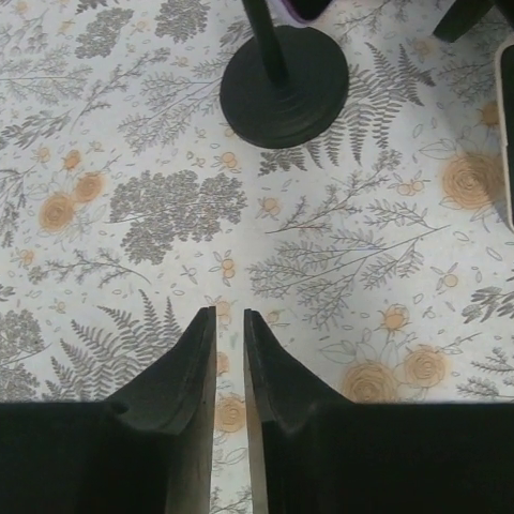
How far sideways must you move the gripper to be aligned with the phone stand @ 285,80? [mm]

40 to the right

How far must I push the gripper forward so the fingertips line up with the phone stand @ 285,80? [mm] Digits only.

277

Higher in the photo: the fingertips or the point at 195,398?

the fingertips

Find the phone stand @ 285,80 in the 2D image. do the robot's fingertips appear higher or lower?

lower

